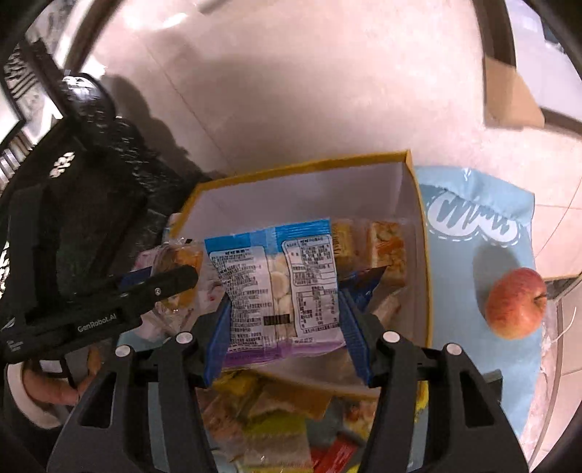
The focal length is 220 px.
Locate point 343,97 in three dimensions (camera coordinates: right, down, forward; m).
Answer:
(0.077, -0.197, 0.263)

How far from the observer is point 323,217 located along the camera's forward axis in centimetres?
33.1

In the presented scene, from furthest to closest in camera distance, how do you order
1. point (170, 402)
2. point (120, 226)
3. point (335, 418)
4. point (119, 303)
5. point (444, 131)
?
1. point (120, 226)
2. point (444, 131)
3. point (335, 418)
4. point (119, 303)
5. point (170, 402)

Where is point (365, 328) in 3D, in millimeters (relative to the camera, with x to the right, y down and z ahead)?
(31, 36, 81)

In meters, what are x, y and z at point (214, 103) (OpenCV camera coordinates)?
(-0.125, -0.227, 0.314)

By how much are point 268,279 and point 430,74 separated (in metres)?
0.312

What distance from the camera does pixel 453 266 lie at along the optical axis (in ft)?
0.733

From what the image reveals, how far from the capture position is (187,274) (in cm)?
15.0

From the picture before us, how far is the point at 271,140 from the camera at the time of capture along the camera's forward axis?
1.183 feet

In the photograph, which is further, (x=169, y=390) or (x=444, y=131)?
(x=444, y=131)

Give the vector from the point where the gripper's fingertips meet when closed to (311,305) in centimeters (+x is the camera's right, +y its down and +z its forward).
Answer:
(1.1, -0.2, -1.9)

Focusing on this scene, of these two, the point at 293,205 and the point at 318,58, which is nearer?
the point at 318,58

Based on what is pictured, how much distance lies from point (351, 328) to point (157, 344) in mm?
393

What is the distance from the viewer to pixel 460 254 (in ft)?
0.739

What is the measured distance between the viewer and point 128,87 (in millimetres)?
285

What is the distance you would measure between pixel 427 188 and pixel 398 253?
0.151 metres

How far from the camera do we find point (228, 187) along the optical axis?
330 mm

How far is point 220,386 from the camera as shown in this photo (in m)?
0.221

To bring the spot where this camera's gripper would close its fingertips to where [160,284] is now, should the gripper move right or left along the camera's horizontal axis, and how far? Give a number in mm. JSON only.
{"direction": "left", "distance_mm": 84}

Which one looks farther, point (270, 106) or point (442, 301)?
point (270, 106)

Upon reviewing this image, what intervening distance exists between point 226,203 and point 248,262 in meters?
0.273

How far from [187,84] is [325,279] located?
378 millimetres

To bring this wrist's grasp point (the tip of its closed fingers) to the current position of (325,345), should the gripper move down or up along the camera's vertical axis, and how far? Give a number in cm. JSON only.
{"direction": "down", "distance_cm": 2.0}

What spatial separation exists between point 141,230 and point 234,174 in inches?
10.00

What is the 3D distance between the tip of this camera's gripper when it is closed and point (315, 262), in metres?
0.030

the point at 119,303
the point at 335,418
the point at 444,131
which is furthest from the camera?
the point at 444,131

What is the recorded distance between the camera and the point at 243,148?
38.9 cm
